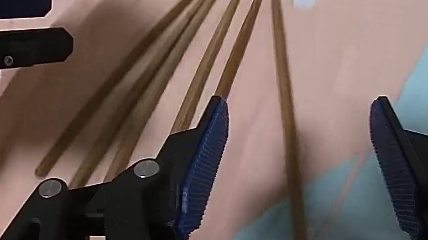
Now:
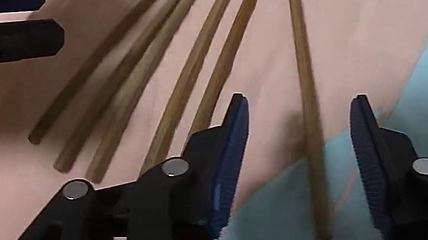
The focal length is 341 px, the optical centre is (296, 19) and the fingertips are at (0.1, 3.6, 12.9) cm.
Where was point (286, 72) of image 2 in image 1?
[271, 122]
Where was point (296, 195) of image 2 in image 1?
[280, 230]
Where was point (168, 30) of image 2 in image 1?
[162, 76]
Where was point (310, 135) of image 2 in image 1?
[292, 178]
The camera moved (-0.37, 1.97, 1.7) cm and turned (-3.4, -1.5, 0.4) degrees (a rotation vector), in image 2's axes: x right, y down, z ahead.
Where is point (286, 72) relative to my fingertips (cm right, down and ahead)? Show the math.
In image 1: (271, 122)
Lens distortion: too large to triangulate
Depth by eye ≈ 18.7 cm
Right of the camera = (x - centre x) × depth / focal length = (286 - 296) × 18.7 / 341 = -0.5 cm
Down from the camera = (y - centre y) × depth / focal length = (72 - 19) × 18.7 / 341 = 2.9 cm
Offset = (right, down, depth) - fingertips = (-0.5, 2.9, 18.7) - (0.1, 3.6, 12.9) = (-0.6, -0.7, 5.8) cm
Is that point where the fingertips would close? no
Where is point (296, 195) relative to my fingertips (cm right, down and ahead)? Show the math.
In image 1: (280, 230)
Lens distortion: too large to triangulate
Depth by eye ≈ 14.0 cm
Right of the camera ≈ 0.0 cm
Down from the camera ≈ 8.0 cm
Offset = (right, down, depth) - fingertips = (0.0, 8.0, 14.0) - (0.1, 3.6, 12.9) = (-0.1, 4.4, 1.1) cm
Is that point where the fingertips would close? no
